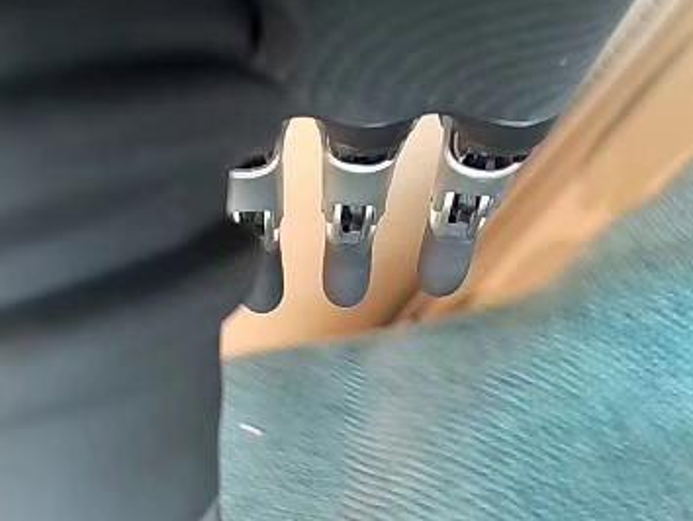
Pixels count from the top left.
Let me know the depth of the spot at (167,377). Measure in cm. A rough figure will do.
About 6 centimeters.
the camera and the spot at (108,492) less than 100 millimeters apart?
yes
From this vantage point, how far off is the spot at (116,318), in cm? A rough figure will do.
The camera is 5 centimeters from the spot at (116,318).
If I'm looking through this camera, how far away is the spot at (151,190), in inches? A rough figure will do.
Roughly 2 inches.
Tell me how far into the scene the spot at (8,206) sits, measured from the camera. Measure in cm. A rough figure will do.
Approximately 5 centimeters.
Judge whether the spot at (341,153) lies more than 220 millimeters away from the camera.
no
